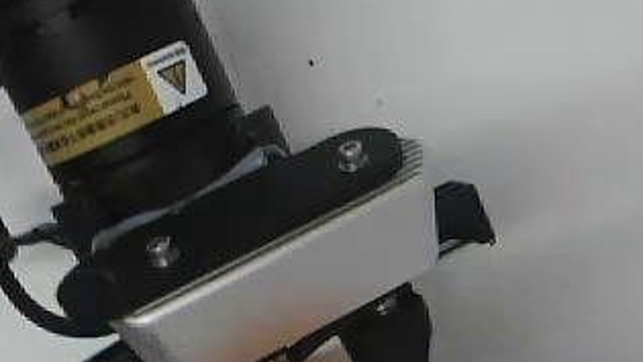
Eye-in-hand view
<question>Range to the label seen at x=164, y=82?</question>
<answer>roughly 9.9 in</answer>
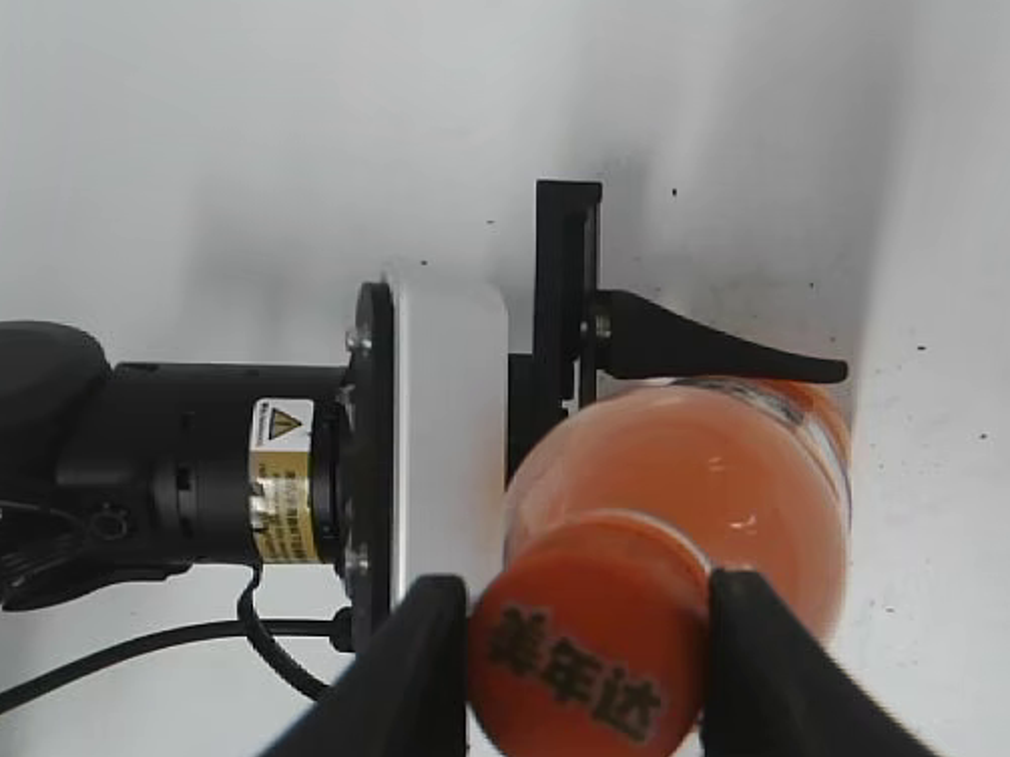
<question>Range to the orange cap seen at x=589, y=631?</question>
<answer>roughly 4.4 in</answer>
